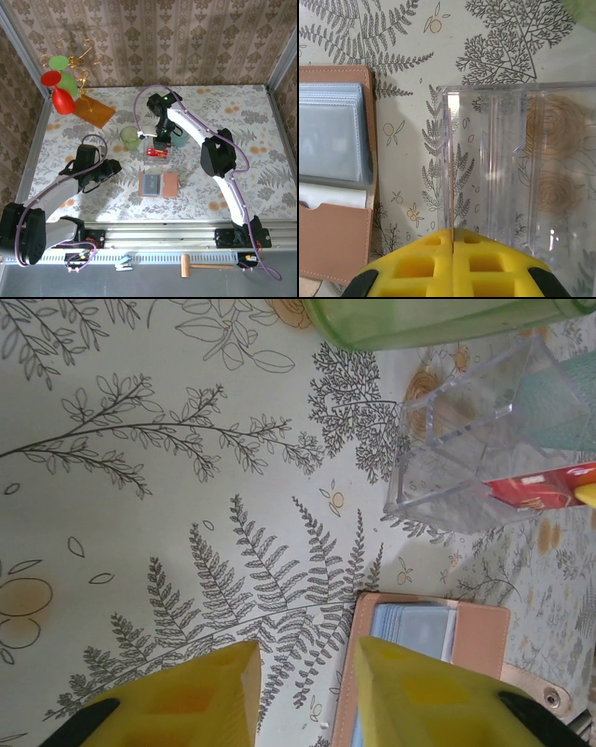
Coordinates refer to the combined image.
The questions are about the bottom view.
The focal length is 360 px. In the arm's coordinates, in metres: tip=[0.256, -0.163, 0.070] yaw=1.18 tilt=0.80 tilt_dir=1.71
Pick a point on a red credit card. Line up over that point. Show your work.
Red credit card: at (540, 488)
Spot straight below the gripper: (206, 607)
Gap right in the picture ~ 0.149 m
Gap up in the picture ~ 0.043 m
Picture right, in the arm's axes = (cos(yaw), sin(yaw)) = (cos(1.18), sin(1.18)) = (0.381, 0.925)
Picture up, in the arm's axes = (-sin(yaw), cos(yaw)) = (-0.925, 0.381)
Move = gap right * picture right + gap up * picture up = 0.149 * (0.381, 0.925) + 0.043 * (-0.925, 0.381) = (0.017, 0.154) m
New position = tip + move = (0.256, -0.163) + (0.017, 0.154) = (0.273, -0.009) m
Length of the move = sqrt(0.017**2 + 0.154**2) = 0.155 m
Lined up before moving (within 0.02 m)? 0.155 >= 0.02, so no
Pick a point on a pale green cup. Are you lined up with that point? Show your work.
Pale green cup: at (438, 318)
Spot straight below the gripper: (206, 607)
Gap right in the picture ~ 0.057 m
Gap up in the picture ~ 0.100 m
Picture right, in the arm's axes = (cos(yaw), sin(yaw)) = (cos(1.18), sin(1.18)) = (0.381, 0.925)
Picture up, in the arm's axes = (-sin(yaw), cos(yaw)) = (-0.925, 0.381)
Move = gap right * picture right + gap up * picture up = 0.057 * (0.381, 0.925) + 0.100 * (-0.925, 0.381) = (-0.071, 0.091) m
New position = tip + move = (0.256, -0.163) + (-0.071, 0.091) = (0.185, -0.072) m
Length of the move = sqrt((-0.071)**2 + 0.091**2) = 0.115 m
Lined up (within 0.02 m)? 0.115 >= 0.02, so no
